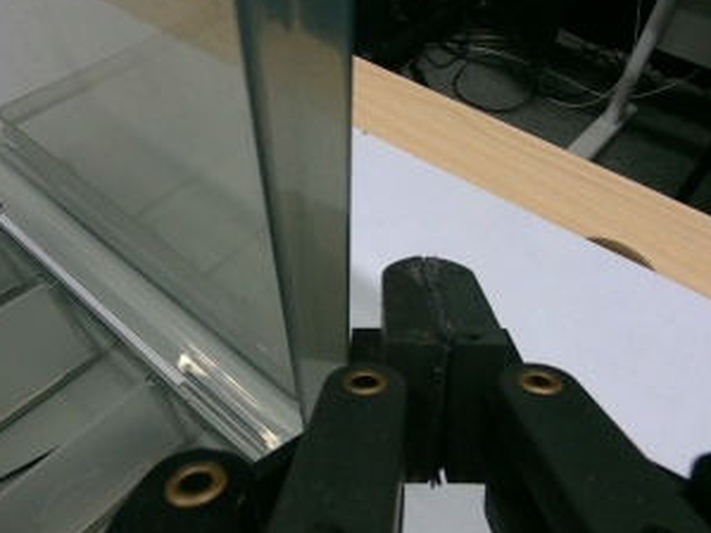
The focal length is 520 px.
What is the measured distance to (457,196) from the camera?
255 millimetres

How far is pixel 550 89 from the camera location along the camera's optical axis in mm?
1627

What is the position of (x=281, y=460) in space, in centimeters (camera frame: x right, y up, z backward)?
(-0.9, -2.5, -6.6)

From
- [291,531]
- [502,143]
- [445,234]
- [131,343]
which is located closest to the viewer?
[291,531]

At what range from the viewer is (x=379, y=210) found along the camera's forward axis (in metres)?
0.246

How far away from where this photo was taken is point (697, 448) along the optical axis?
17.2 cm

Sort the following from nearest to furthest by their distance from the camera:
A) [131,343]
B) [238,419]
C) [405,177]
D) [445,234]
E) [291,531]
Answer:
[291,531] < [238,419] < [131,343] < [445,234] < [405,177]

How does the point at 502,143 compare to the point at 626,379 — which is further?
the point at 502,143

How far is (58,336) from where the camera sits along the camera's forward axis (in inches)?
6.59

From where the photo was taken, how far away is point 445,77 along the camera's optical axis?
1.637 meters

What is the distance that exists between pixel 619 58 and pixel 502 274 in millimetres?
1826

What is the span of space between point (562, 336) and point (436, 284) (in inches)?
5.07

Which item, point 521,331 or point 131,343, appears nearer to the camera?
point 131,343

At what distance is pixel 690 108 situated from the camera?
5.284 feet

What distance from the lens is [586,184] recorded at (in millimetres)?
305

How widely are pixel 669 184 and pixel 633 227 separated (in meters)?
1.288

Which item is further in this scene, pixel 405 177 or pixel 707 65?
pixel 707 65

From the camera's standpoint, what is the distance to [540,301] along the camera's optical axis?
21.3 cm

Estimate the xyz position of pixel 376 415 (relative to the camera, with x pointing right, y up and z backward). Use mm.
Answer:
(3, -18, -63)

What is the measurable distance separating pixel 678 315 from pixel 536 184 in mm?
119

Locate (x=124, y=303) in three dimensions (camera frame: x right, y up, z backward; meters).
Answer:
(-0.063, -0.010, -0.144)

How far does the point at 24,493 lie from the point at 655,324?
0.218m

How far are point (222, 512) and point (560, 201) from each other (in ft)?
0.925
